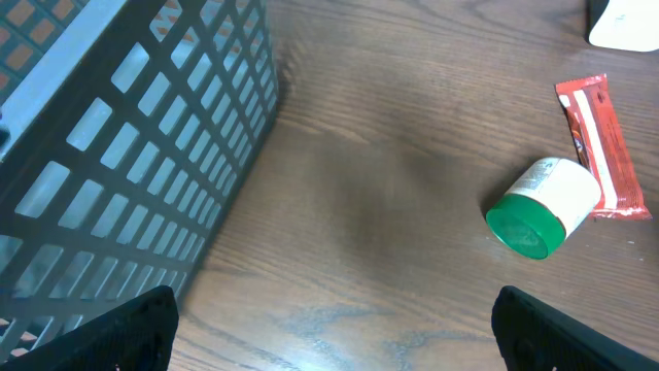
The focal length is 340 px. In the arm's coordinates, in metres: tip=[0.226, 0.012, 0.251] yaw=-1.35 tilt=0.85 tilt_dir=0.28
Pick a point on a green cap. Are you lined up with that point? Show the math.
Green cap: pixel (522, 223)
Spot straight below the gripper: (345, 318)
Offset right in the picture ≈ 0.163 m
Offset up in the picture ≈ 0.080 m
Picture right, in the arm's axes = (cos(yaw), sin(yaw)) = (cos(-1.35), sin(-1.35)) = (0.219, -0.976)
Picture up, in the arm's axes = (-sin(yaw), cos(yaw)) = (0.976, 0.219)
Move = offset right × picture right + offset up × picture up = 0.163 × (0.219, -0.976) + 0.080 × (0.976, 0.219) = (0.114, -0.142) m
Goal = tip + move = (0.226, 0.012) + (0.114, -0.142) = (0.340, -0.130) m
Length of the move = √(0.114² + (-0.142)²) = 0.182 m
Lined up (within 0.02 m)? 0.182 ≥ 0.02, so no
